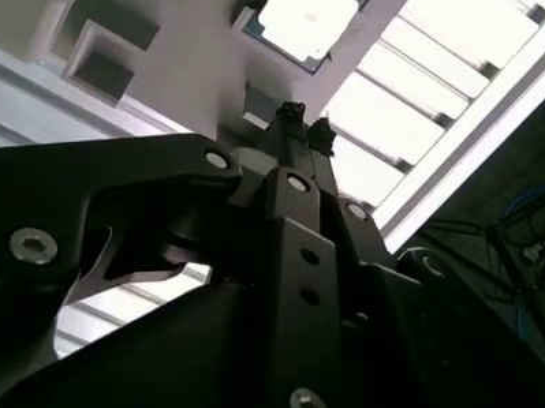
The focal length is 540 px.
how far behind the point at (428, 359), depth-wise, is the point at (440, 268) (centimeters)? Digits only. 3.7
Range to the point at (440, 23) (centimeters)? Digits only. 31.0
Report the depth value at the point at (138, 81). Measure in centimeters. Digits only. 32.0
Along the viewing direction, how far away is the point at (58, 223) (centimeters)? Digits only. 7.9
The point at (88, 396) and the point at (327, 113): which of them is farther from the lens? point at (327, 113)
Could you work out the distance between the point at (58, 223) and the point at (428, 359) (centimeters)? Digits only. 5.9
